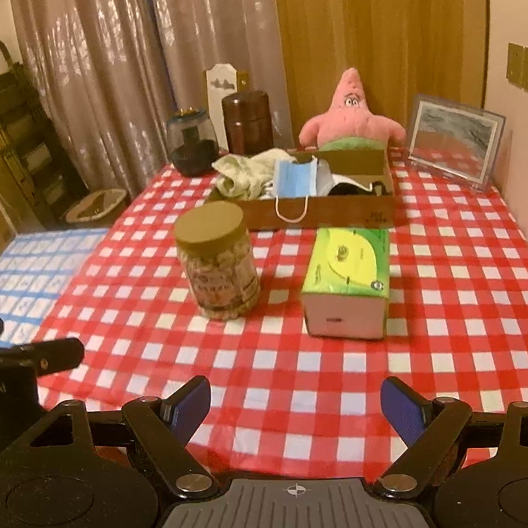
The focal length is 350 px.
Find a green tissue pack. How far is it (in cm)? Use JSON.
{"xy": [347, 281], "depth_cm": 38.0}
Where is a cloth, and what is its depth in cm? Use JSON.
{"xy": [477, 330], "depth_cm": 41.2}
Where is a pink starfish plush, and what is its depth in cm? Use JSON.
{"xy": [347, 117], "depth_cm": 67.3}
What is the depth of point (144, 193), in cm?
78.7
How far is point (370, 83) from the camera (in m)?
0.719
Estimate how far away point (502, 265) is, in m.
0.490
